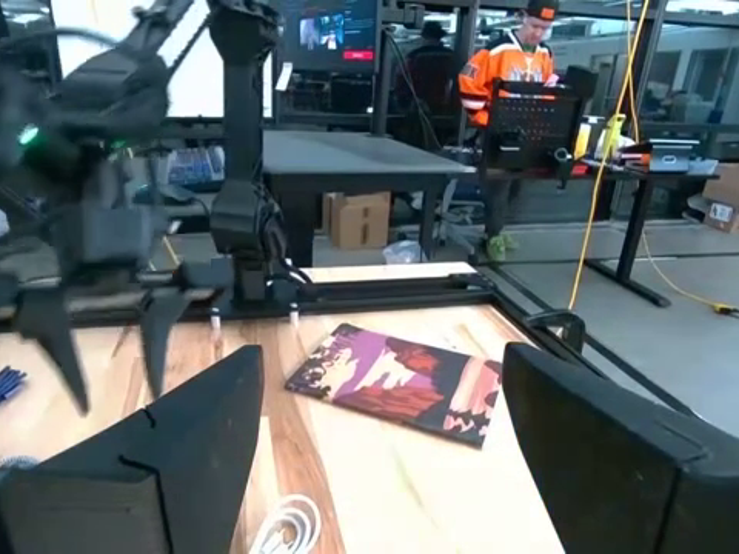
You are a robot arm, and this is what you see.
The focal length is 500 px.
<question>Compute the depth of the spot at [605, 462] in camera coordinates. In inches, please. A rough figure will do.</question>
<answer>The spot at [605, 462] sits about 3 in away.</answer>
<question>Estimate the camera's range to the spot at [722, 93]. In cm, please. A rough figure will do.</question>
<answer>Looks like 447 cm.</answer>
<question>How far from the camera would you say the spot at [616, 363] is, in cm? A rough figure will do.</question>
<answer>Approximately 233 cm.</answer>
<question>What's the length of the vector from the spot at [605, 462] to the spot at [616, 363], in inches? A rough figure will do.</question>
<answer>I'd say 100 in.</answer>
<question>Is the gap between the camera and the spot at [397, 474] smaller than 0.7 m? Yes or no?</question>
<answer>Yes</answer>
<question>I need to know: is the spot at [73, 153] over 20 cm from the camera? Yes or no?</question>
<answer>Yes</answer>
